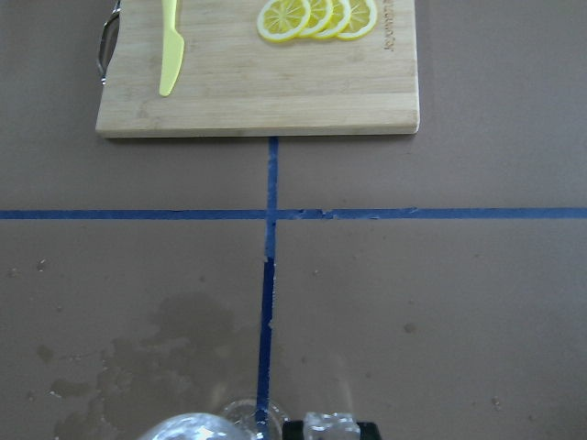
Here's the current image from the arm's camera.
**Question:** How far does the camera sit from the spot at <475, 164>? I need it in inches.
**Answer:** 15.8 in

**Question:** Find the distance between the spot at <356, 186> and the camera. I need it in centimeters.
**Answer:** 40.9 cm

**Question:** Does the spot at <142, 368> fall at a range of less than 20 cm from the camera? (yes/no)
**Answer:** no

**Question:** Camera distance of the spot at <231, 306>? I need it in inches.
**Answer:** 15.4 in

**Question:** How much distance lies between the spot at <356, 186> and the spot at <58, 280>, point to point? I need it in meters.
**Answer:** 0.308 m

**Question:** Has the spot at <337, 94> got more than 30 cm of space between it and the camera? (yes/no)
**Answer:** yes

